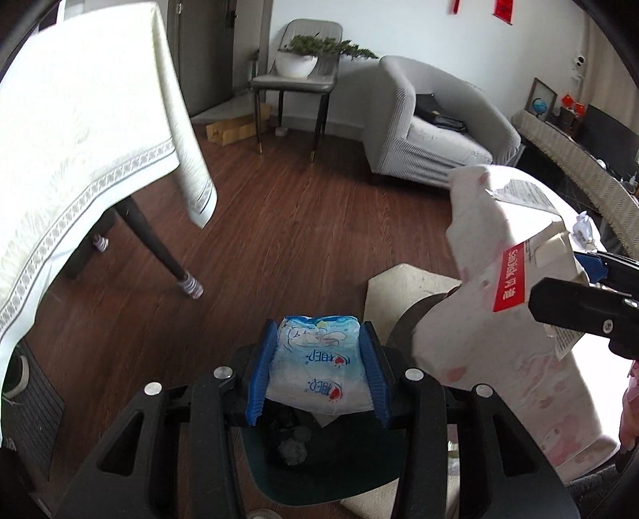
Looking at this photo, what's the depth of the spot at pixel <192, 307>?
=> 636 millimeters
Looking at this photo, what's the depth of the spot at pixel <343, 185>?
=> 1100 millimeters
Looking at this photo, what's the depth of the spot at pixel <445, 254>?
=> 891 millimeters
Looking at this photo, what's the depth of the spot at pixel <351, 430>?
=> 460 millimeters
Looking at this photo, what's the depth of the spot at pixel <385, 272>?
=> 777 millimeters
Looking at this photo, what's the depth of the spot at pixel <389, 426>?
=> 64 millimeters
